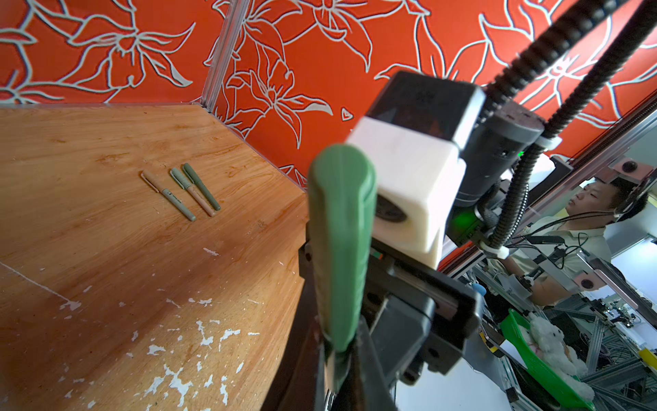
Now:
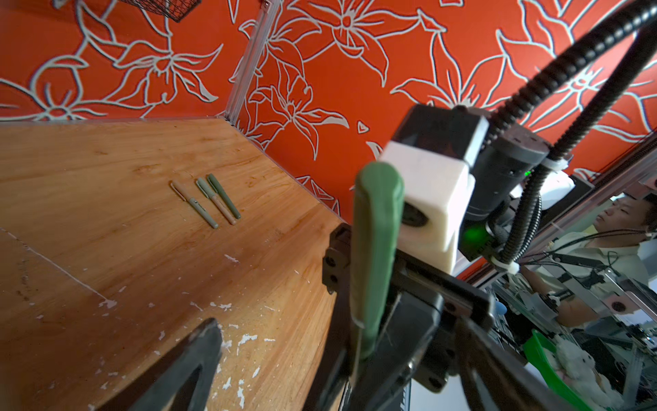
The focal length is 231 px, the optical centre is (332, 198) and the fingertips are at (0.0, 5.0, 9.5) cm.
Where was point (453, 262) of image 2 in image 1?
[438, 259]
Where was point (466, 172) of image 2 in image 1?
[455, 156]
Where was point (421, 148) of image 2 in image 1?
[401, 126]
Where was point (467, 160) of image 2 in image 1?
[456, 141]
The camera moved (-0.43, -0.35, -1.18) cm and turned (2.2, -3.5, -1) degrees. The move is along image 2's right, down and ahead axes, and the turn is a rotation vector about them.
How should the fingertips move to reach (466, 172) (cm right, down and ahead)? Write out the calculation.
In image 1: (455, 156)
Lens distortion: small, but non-square pixels can throw off triangulation
Depth: about 9.1 cm
Right of the camera = (x - centre x) * depth / focal length = (466 - 332) * 9.1 / 231 = 5.3 cm
Down from the camera = (y - centre y) * depth / focal length = (172 - 198) * 9.1 / 231 = -1.0 cm
From the fingertips = (right, down, depth) - fingertips = (5.3, -1.0, 9.1) - (0.0, 5.0, 9.5) = (5.3, -6.0, -0.4) cm
Would closing now pinch that exact spot? no
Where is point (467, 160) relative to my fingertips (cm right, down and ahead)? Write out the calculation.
In image 1: (456, 141)
Lens distortion: small, but non-square pixels can throw off triangulation
Depth: about 9.2 cm
Right of the camera = (x - centre x) * depth / focal length = (467 - 332) * 9.2 / 231 = 5.4 cm
Down from the camera = (y - centre y) * depth / focal length = (160 - 198) * 9.2 / 231 = -1.5 cm
From the fingertips = (right, down, depth) - fingertips = (5.4, -1.5, 9.2) - (0.0, 5.0, 9.5) = (5.4, -6.5, -0.3) cm
Would closing now pinch that exact spot? no
